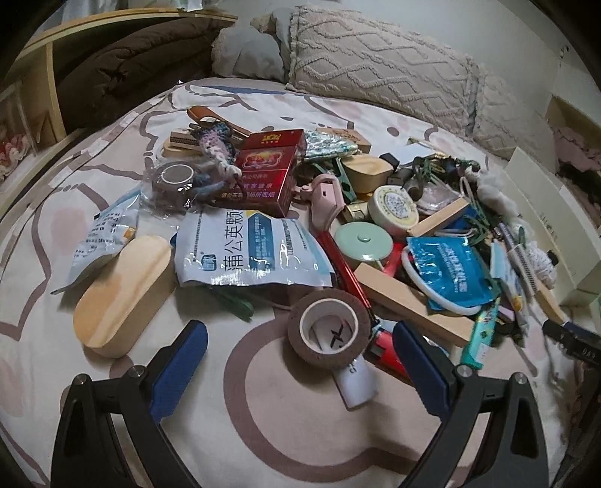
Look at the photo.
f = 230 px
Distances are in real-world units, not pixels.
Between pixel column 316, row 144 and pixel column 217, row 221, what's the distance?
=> 14.4 centimetres
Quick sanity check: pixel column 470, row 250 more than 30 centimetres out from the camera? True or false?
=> false
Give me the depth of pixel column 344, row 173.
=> 20.7 centimetres
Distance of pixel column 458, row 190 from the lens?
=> 26.3 centimetres
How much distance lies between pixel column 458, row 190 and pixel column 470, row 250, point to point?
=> 16.4 centimetres
